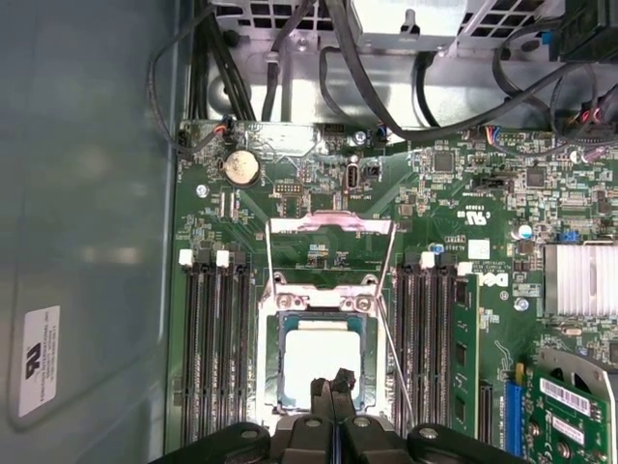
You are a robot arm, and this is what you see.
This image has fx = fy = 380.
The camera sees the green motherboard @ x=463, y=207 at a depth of 236 mm.
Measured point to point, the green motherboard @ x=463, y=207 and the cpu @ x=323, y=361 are 126 mm apart.
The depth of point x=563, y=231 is 236 mm.
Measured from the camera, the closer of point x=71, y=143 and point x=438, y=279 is point x=71, y=143.
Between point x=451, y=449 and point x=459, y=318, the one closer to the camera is point x=451, y=449.
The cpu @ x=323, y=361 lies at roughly 221 mm from the camera.
